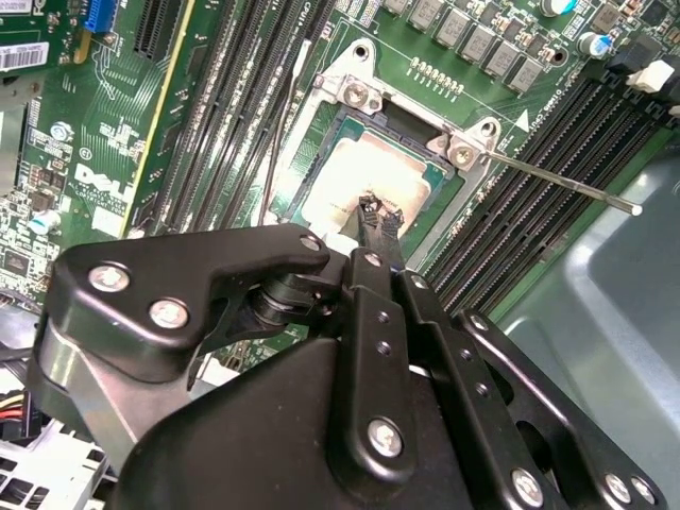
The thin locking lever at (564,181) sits 11.8 cm from the camera.
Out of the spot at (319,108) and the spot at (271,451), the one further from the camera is the spot at (319,108).
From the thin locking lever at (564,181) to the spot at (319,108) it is 8.9 cm.
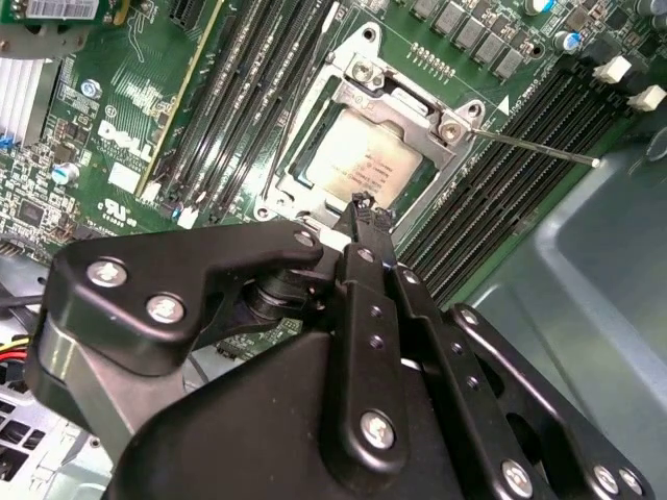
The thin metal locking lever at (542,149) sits 13.5 cm from the camera.
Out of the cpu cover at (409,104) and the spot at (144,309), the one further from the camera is the cpu cover at (409,104).
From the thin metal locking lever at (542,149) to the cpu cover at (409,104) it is 5.9 cm.
